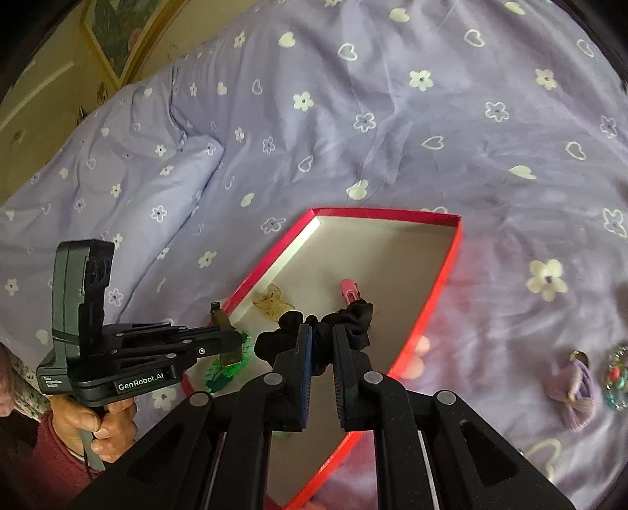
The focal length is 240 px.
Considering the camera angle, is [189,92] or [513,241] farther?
[189,92]

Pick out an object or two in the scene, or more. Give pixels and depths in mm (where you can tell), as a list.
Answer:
- beaded bracelet (616, 377)
- pillow (98, 184)
- black scrunchie (345, 320): 134 mm

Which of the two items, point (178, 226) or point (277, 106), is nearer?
point (277, 106)

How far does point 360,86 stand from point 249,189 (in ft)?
1.039

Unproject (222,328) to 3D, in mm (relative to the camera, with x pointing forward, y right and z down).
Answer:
(194, -84, 51)

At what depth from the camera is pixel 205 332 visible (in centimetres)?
18.4

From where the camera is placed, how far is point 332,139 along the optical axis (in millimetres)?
407

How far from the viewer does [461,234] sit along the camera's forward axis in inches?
7.66

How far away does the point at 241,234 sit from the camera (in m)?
0.404

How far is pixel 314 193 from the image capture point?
0.386 meters

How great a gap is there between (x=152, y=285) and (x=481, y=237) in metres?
0.597

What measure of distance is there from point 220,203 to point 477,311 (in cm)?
55.9

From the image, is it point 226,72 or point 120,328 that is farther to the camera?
point 226,72

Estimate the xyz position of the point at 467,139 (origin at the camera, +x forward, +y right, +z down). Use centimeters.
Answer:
(26.8, 21.8, -19.1)

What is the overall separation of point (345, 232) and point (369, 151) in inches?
6.88

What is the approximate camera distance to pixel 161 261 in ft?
1.671

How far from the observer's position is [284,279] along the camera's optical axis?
29.9cm

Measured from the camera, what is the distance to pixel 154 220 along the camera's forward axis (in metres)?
0.514
